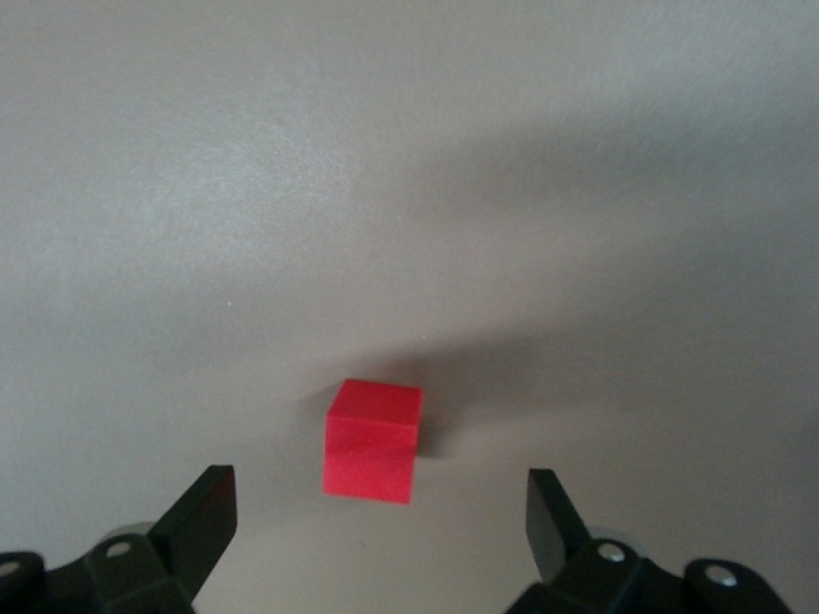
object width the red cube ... 36 mm
